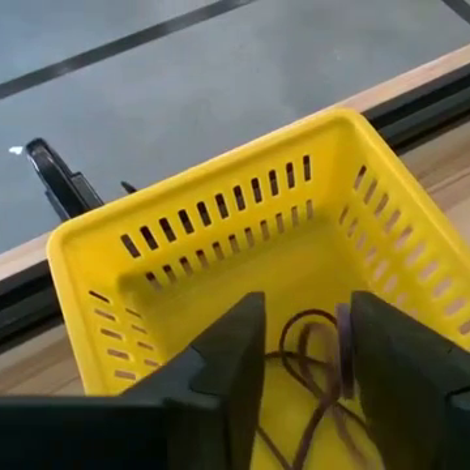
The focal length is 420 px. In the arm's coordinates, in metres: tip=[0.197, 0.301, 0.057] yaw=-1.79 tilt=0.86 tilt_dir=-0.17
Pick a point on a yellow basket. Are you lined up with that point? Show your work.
Yellow basket: pixel (244, 223)
Going straight down, the gripper lands at: (311, 366)
Gap right in the picture ≈ -0.024 m
Gap up in the picture ≈ 0.050 m
Picture right, in the arm's axes = (cos(yaw), sin(yaw)) = (cos(-1.79), sin(-1.79)) = (-0.217, -0.976)
Picture up, in the arm's axes = (-sin(yaw), cos(yaw)) = (0.976, -0.217)
Move = gap right · picture right + gap up · picture up = -0.024 · (-0.217, -0.976) + 0.050 · (0.976, -0.217) = (0.054, 0.013) m
Target = tip + move = (0.197, 0.301) + (0.054, 0.013) = (0.251, 0.314) m
Length of the move = √(0.054² + 0.013²) = 0.056 m
Lined up (within 0.02 m)? 0.056 ≥ 0.02, so no
